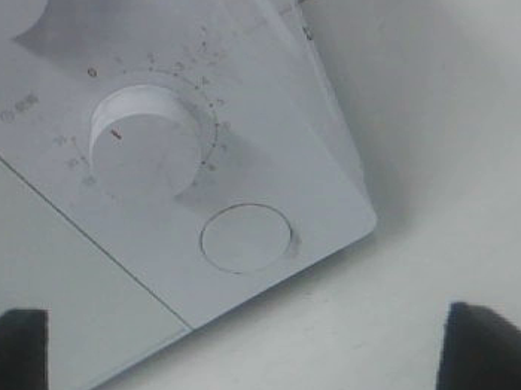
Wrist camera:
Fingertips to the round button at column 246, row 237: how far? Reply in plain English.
Around 16.5 cm, I'd say.

